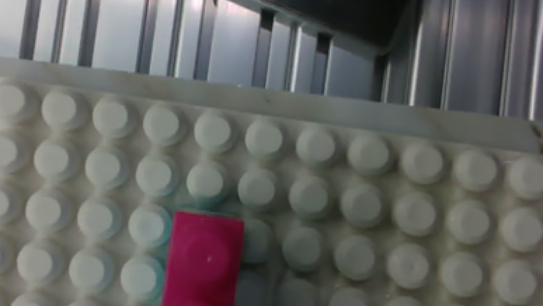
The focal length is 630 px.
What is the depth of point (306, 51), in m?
0.433
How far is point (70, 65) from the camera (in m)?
0.430
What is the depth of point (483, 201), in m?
0.388
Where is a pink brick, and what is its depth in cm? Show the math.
Position in the image: (202, 271)
Endpoints: (165, 277), (236, 287)
Apparent size = √((236 - 165)² + (287 - 277)²) = 72 px
True size ≈ 3.0 cm
Distance = focal length × true size / apparent size = 630 × 3.0 / 72 = 26.2 cm
